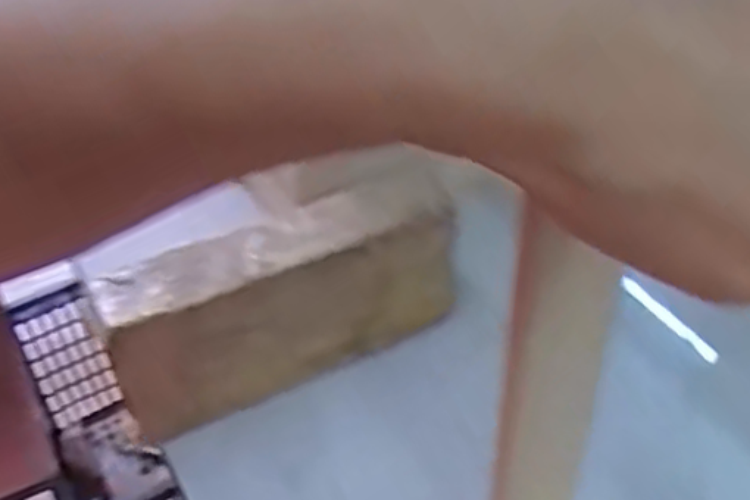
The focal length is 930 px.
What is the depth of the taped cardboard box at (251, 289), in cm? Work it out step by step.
Opposite edges: (111, 361), (453, 228)
True size ~ 21.6 cm
Apparent size = sqrt((453 - 111)**2 + (361 - 228)**2) = 367 px
Depth = focal length * true size / apparent size = 930 * 21.6 / 367 = 54.7 cm
